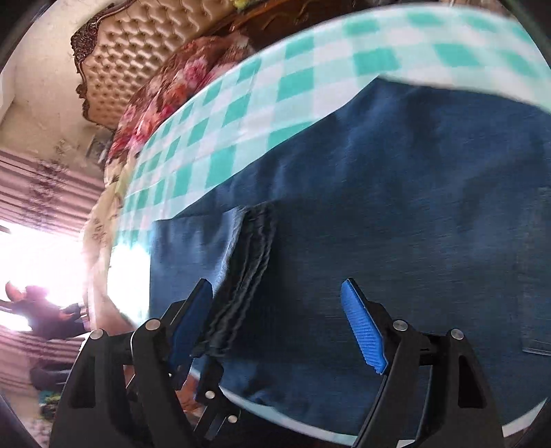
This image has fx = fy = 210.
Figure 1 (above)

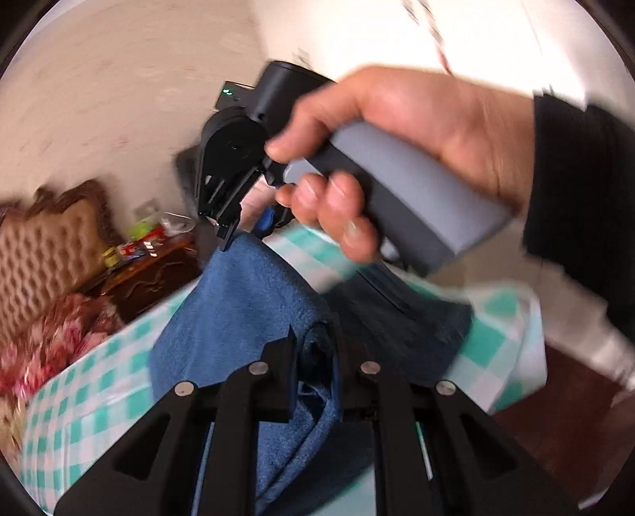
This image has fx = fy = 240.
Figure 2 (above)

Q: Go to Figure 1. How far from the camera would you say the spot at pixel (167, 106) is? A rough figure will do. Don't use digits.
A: Twenty-eight inches.
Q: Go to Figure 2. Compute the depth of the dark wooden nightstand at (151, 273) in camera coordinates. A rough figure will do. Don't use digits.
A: Thirty-eight inches.
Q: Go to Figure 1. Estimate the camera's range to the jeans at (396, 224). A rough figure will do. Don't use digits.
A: Five inches.
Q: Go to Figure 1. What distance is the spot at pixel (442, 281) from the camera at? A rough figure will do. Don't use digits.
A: Four inches.
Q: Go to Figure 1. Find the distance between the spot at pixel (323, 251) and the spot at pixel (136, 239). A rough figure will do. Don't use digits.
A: Nineteen inches.
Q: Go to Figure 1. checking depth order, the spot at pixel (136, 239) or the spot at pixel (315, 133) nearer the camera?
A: The spot at pixel (315, 133).
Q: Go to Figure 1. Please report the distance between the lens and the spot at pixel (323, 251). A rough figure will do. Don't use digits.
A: Seven inches.
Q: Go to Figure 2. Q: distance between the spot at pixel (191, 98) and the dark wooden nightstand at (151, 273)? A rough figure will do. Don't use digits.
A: Forty-three inches.
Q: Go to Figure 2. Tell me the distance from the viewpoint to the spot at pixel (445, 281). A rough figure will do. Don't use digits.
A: Thirty-eight inches.
